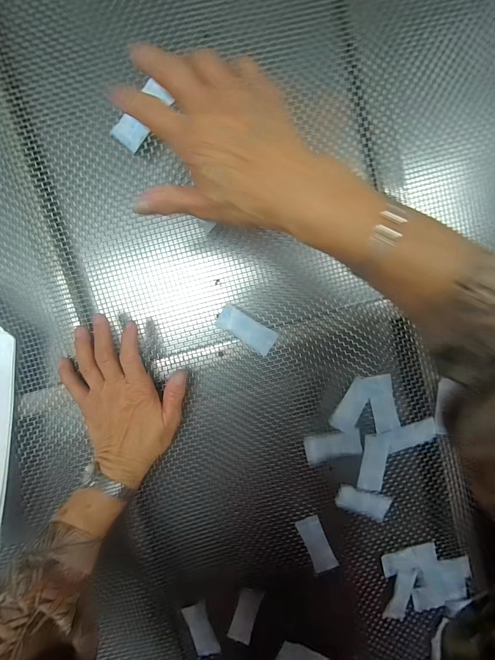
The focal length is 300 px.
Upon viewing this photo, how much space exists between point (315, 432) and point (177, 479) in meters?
0.177

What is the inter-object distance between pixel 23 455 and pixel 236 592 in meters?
0.307

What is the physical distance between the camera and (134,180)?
12.38 inches

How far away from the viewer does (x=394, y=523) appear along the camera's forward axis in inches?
14.75

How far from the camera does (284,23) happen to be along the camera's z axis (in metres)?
0.554

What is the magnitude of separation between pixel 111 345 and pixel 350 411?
28.1 centimetres

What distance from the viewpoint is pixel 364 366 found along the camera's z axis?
352mm

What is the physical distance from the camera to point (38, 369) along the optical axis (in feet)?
1.090

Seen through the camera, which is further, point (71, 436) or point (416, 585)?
point (416, 585)

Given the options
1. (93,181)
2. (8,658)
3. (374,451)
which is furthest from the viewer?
(374,451)

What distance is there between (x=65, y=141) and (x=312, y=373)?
36.7 centimetres

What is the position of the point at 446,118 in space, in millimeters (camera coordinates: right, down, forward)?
(378, -402, 563)

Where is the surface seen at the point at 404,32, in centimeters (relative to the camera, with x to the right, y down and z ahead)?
(29.1, -55.1, 54.8)

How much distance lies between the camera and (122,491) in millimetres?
297

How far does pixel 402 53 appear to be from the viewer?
54.8 cm

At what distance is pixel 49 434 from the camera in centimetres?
33.9

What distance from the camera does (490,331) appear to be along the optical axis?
7.32 inches

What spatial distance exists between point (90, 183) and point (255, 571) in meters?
0.497

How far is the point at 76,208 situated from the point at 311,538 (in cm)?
47.2

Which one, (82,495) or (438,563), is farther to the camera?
(438,563)

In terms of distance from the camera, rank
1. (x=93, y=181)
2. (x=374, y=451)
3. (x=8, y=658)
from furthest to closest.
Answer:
(x=374, y=451), (x=93, y=181), (x=8, y=658)

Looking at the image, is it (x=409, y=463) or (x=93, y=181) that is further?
(x=409, y=463)

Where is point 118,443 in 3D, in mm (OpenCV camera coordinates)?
(-134, 117, 305)
